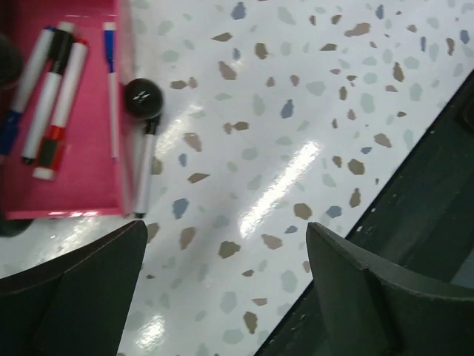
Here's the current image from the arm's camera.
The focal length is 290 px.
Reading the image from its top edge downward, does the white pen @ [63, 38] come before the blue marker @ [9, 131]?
yes
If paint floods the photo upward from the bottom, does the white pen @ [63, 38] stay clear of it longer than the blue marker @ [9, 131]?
yes
